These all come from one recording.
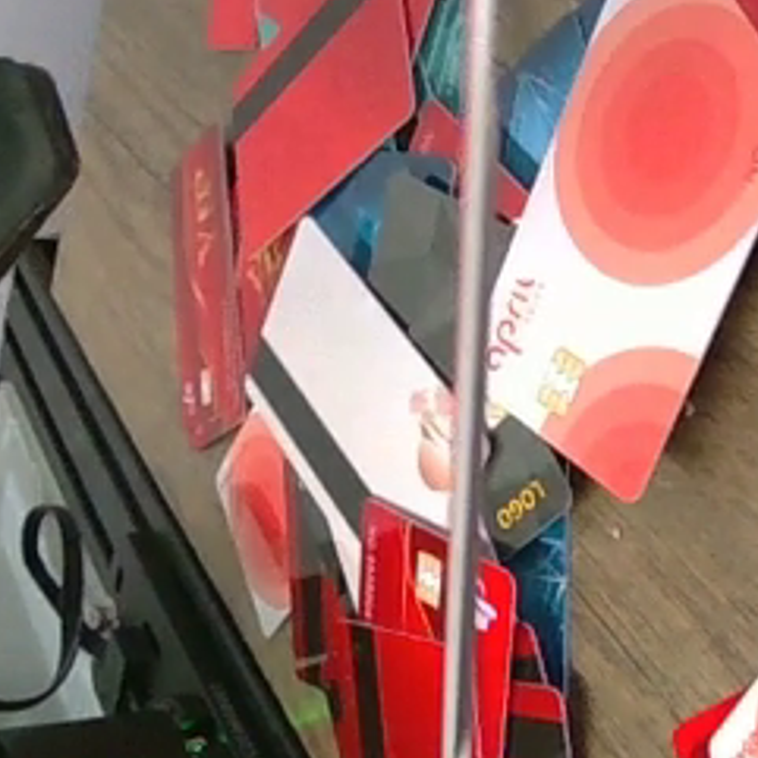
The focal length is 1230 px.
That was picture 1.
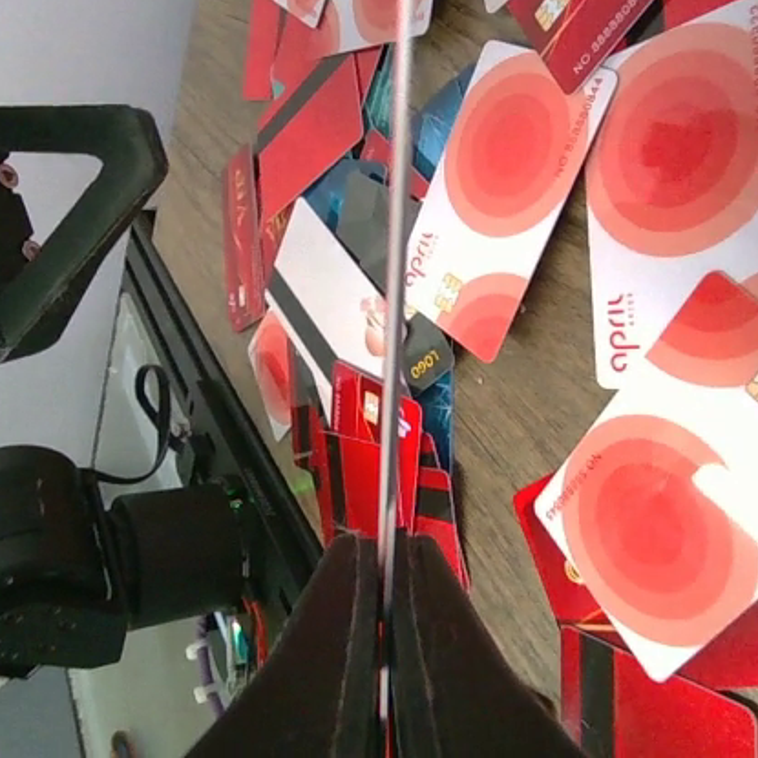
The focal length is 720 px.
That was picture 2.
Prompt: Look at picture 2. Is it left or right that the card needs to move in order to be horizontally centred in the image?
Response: Left.

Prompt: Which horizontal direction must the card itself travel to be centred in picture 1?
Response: Left.

